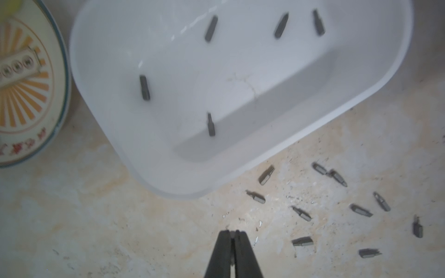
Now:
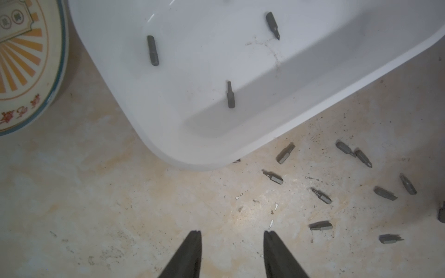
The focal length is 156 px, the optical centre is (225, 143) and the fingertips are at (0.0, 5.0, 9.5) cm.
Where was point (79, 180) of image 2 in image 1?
[79, 202]
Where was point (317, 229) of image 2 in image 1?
[299, 245]
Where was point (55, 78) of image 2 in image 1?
[60, 113]
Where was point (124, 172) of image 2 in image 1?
[120, 194]
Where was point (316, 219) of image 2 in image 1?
[298, 235]
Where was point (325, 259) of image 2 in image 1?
[309, 273]
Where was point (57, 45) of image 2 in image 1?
[61, 84]
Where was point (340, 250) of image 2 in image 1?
[322, 264]
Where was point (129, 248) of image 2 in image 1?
[125, 265]
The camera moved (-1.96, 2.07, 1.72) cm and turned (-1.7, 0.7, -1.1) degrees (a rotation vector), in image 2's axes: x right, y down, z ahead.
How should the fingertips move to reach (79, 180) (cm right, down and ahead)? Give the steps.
Same point in image 1: (79, 202)
Lens distortion: small, but non-square pixels can throw off triangulation
Estimated depth: about 18.3 cm
Right of the camera: about -17.3 cm
Down from the camera: about 4.1 cm
Offset = (right, down, depth) - fingertips = (-17.3, 4.1, 18.3) - (0.0, 5.0, 9.5) = (-17.3, -0.9, 8.8) cm
Would the fingertips close on that exact spot? no
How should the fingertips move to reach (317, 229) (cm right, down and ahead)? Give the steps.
Same point in image 1: (299, 245)
Lens distortion: small
With the camera's turn undone = (299, 245) rotated by (1.7, -0.7, 1.1) degrees = (293, 239)
Disparity in x = 293 - 317 = -24 px
Pixels from centre = 293 - 225 = 68 px
Depth = (focal length * move right - pixels from centre * move ahead) / disparity = (156 * (-1.96) - 68 * 1.72) / (-24) = (-305.76 - 116.96) / (-24) = -422.72 / (-24) = 17.6 cm
Right of the camera: about 10.4 cm
Down from the camera: about 9.1 cm
Offset = (right, down, depth) - fingertips = (10.4, 9.1, 17.6) - (0.0, 5.0, 9.5) = (10.4, 4.1, 8.1) cm
Would the fingertips close on that exact spot? no
